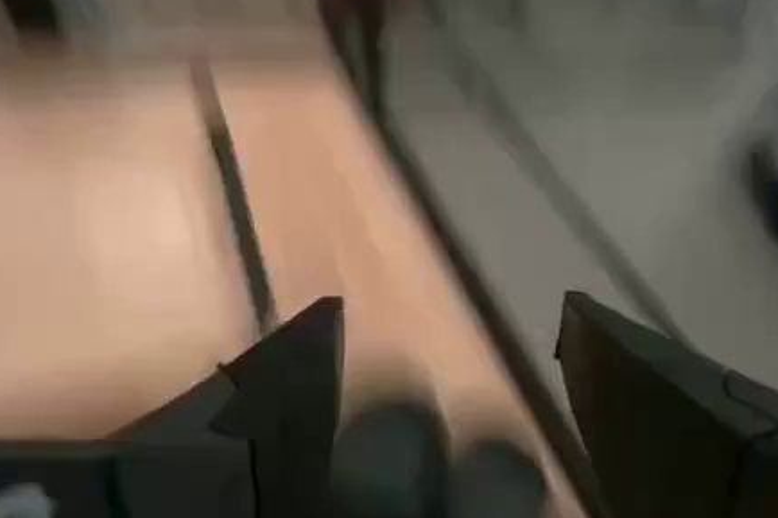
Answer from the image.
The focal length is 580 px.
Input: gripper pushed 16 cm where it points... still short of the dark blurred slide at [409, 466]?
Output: yes
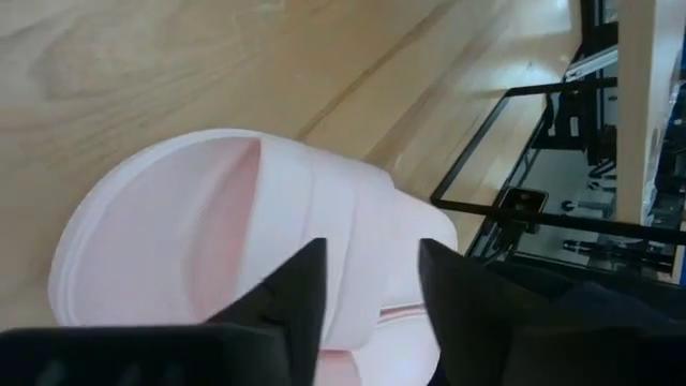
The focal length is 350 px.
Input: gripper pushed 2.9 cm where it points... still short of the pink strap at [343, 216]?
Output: yes
